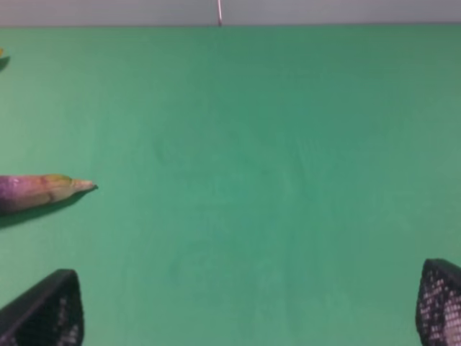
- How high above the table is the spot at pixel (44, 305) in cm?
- Its height is 27.3 centimeters.
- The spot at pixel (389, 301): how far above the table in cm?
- Its height is 0.0 centimeters.
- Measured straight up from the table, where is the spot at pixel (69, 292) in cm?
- It's 26.5 centimeters up.
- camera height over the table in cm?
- The camera is at 36.1 centimeters.
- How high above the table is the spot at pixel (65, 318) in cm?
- Its height is 26.4 centimeters.
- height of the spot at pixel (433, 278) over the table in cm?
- Its height is 26.0 centimeters.
